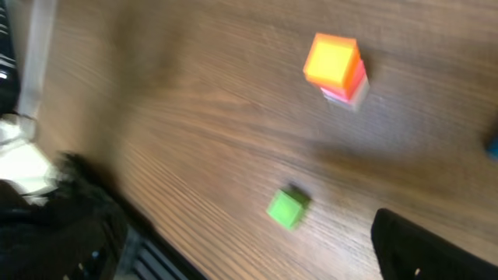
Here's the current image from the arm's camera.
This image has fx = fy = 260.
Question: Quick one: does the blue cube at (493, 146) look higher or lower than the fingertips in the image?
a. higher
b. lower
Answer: a

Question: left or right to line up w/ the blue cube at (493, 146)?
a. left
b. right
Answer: b

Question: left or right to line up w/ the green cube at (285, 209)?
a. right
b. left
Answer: a

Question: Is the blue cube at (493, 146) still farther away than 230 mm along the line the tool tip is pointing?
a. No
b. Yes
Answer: a

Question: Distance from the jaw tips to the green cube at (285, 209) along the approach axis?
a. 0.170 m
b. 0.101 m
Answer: b

